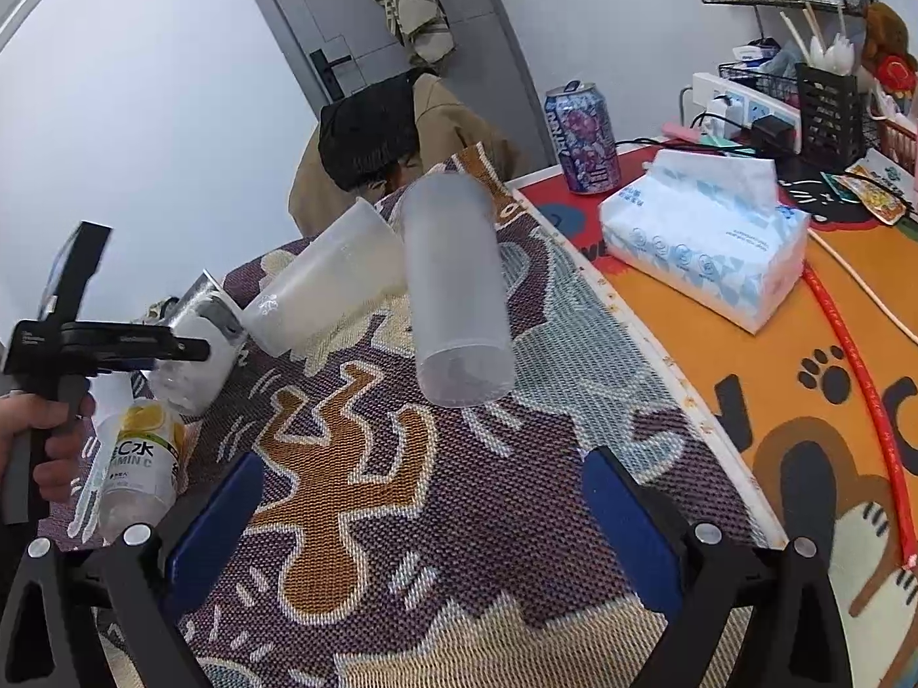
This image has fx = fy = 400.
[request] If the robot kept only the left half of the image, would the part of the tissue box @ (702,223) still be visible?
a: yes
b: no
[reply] b
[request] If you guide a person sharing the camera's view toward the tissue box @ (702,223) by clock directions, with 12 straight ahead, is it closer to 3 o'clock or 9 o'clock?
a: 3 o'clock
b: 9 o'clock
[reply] a
